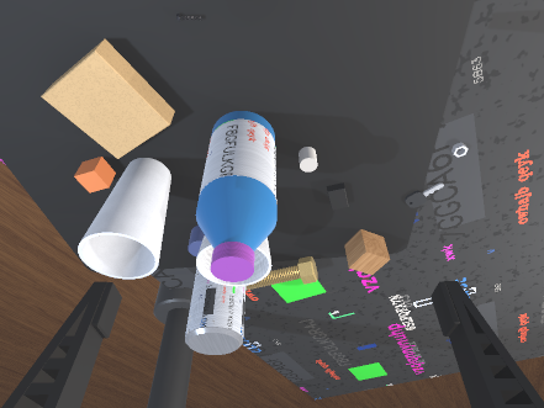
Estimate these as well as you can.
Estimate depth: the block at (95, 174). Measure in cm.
36.6 cm or so.
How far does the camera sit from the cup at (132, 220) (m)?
Estimated at 0.310 m.
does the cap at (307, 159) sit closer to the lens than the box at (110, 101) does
No
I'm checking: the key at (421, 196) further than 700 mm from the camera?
No
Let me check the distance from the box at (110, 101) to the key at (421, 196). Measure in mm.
That's roughly 336 mm.
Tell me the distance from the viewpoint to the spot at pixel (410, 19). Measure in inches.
That's 11.3 in.
